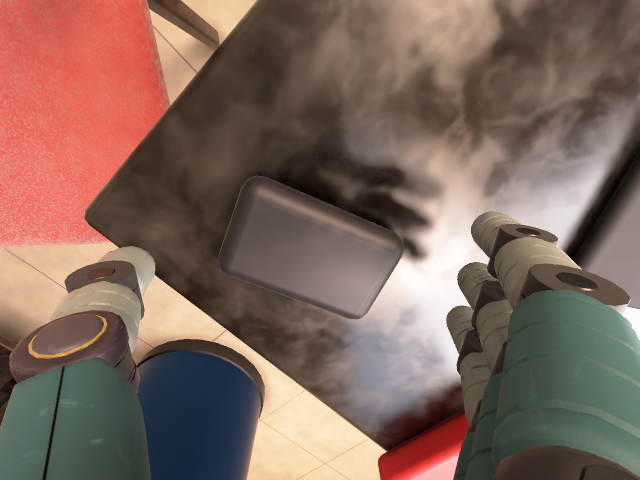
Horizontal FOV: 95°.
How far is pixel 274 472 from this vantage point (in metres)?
1.68

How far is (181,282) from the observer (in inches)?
10.67

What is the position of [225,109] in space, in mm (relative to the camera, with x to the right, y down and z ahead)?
(-69, -96, 214)

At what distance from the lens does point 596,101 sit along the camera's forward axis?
0.702ft

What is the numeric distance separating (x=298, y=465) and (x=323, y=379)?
1747 mm

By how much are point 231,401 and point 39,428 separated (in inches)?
48.53

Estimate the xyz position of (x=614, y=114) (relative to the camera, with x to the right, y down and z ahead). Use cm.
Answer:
(22.0, -9.4, 21.8)

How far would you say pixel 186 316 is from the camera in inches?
48.75

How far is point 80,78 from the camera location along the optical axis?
0.46m

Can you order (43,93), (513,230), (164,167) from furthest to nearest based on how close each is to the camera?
(43,93) > (164,167) > (513,230)

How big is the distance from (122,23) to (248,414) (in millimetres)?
1277

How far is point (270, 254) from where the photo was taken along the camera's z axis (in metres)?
0.23

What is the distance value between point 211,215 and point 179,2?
622 mm

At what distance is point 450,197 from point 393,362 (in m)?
0.18

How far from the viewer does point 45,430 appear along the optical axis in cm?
7.9

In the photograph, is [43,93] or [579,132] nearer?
[579,132]

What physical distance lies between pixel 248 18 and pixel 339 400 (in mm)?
367

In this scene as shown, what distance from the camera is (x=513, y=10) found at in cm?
19.2

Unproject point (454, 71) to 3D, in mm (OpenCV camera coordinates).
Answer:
(95, -119, 205)

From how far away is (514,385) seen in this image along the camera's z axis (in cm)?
7.0

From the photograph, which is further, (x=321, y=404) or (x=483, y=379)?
(x=321, y=404)

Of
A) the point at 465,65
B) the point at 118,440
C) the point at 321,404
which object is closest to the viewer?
the point at 118,440
